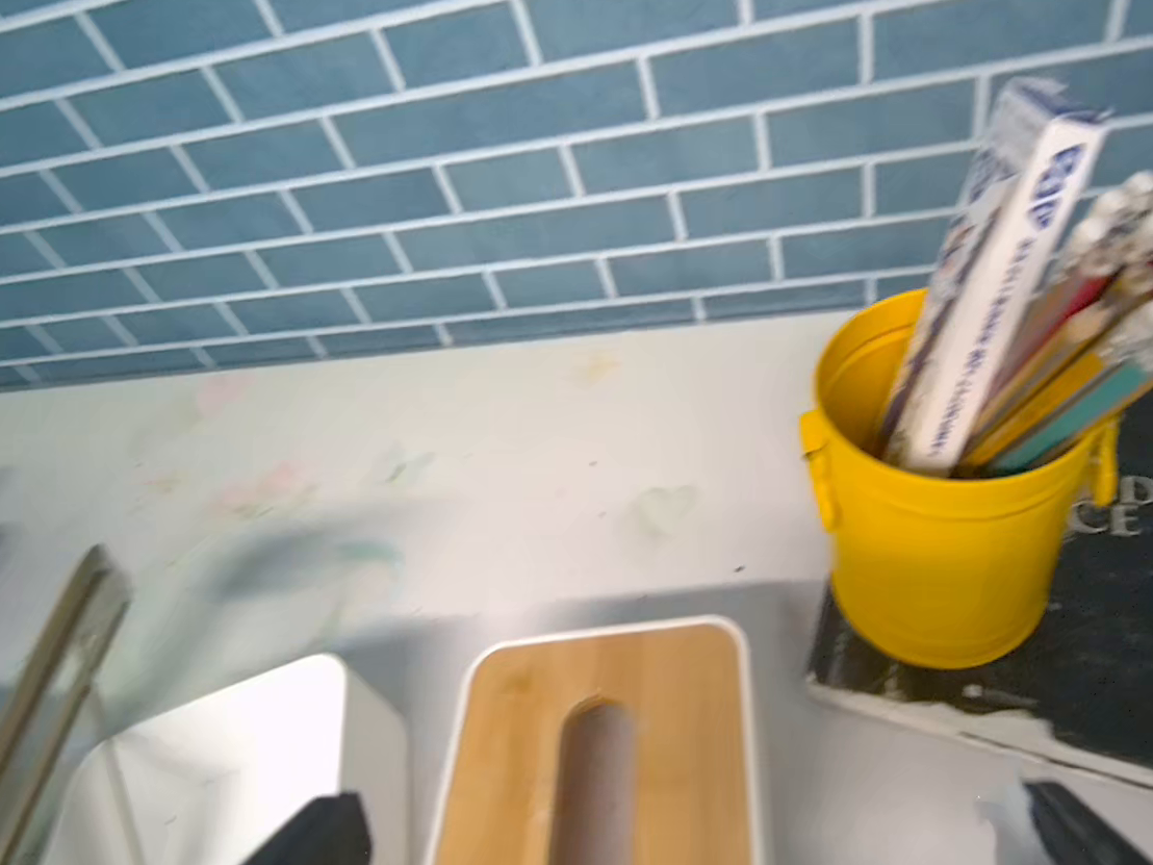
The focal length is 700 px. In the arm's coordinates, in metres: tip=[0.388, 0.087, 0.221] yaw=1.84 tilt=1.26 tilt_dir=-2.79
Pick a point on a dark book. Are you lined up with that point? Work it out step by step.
Dark book: at (1151, 633)
Spot straight below the gripper: below the picture
Offset right in the picture: about 0.149 m
Offset up in the picture: about 0.115 m
Picture right, in the arm's axes = (cos(yaw), sin(yaw)) = (cos(1.84), sin(1.84)) = (-0.266, 0.964)
Picture up, in the arm's axes = (-sin(yaw), cos(yaw)) = (-0.964, -0.266)
Move = offset right * picture right + offset up * picture up = 0.149 * (-0.266, 0.964) + 0.115 * (-0.964, -0.266) = (-0.150, 0.113) m
Goal = tip + move = (0.388, 0.087) + (-0.150, 0.113) = (0.238, 0.200) m
Length of the move = sqrt((-0.150)^2 + 0.113^2) = 0.188 m
Lined up (within 0.02 m)? 0.188 >= 0.02, so no
